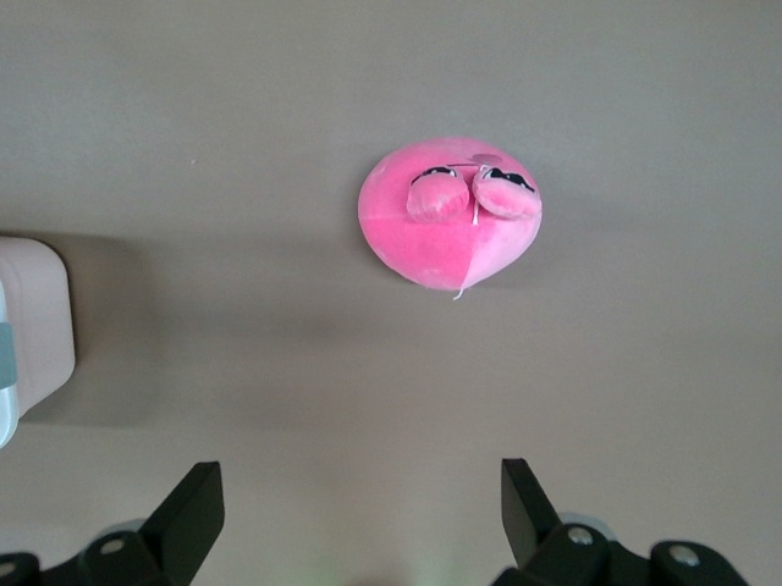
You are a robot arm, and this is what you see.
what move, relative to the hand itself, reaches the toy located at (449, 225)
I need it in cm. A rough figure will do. 6cm right, 9cm up, 26cm forward
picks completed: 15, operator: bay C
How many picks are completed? 15 picks have been completed.
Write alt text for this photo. A pink plush toy lies on a plain grey surface in front of a black gripper, with part of a pale container at the left edge.
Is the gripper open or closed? The gripper is open, with its two jaws set well apart.
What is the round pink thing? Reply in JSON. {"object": "plush toy"}
